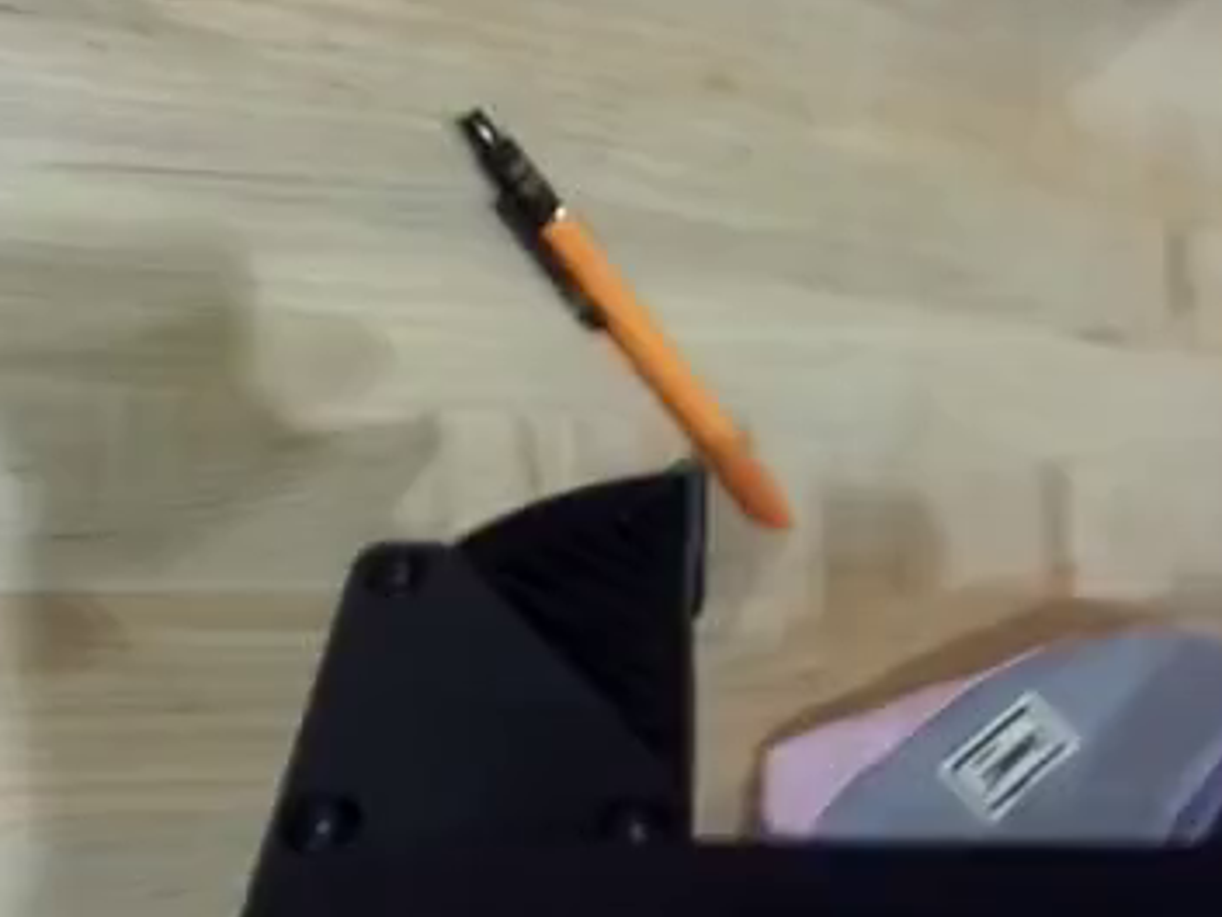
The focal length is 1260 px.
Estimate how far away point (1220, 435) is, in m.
0.497
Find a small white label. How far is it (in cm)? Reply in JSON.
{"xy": [1015, 752], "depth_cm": 35.8}
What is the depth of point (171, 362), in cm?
28.5
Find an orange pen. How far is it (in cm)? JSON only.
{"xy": [553, 234], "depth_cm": 32.9}
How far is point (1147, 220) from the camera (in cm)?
47.3
